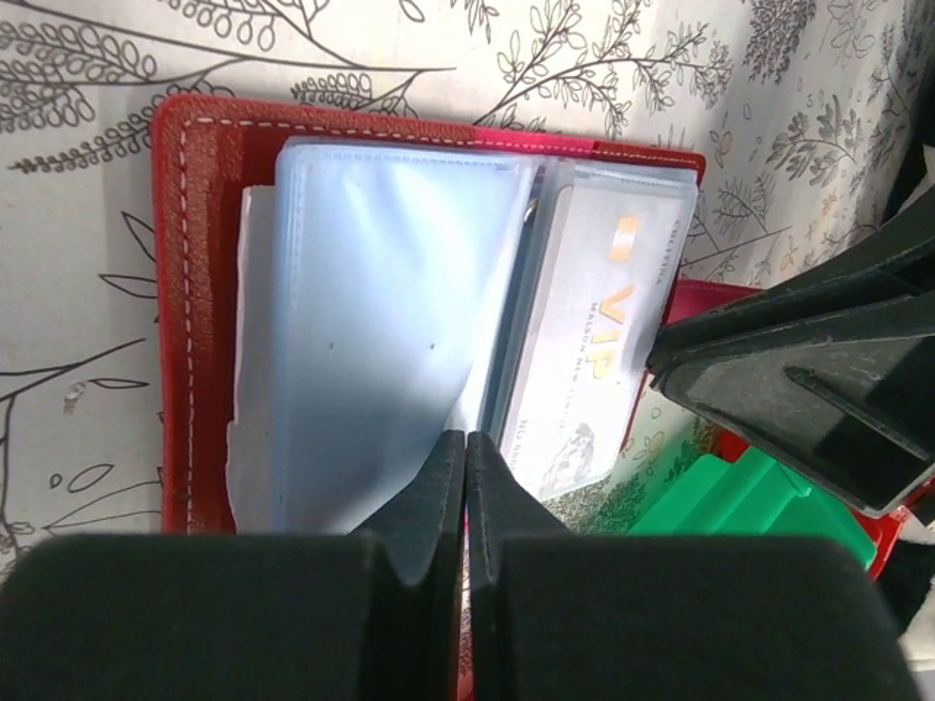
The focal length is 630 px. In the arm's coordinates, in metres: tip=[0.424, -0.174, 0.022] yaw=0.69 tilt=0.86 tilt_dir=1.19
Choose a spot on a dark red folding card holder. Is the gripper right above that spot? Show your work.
Dark red folding card holder: at (218, 135)
Where the gripper would land: (444, 421)
Error right in the picture ~ -0.045 m
Error up in the picture ~ 0.074 m
Picture right, in the arm's axes = (cos(yaw), sin(yaw)) = (cos(0.69), sin(0.69)) = (0.771, 0.637)
Picture up, in the arm's axes = (-sin(yaw), cos(yaw)) = (-0.637, 0.771)
Move = error right * picture right + error up * picture up = -0.045 * (0.771, 0.637) + 0.074 * (-0.637, 0.771) = (-0.082, 0.028) m
Target = tip + move = (0.424, -0.174) + (-0.082, 0.028) = (0.342, -0.146) m
Length of the move = sqrt((-0.082)**2 + 0.028**2) = 0.087 m
Lined up (within 0.02 m)? 0.087 >= 0.02, so no
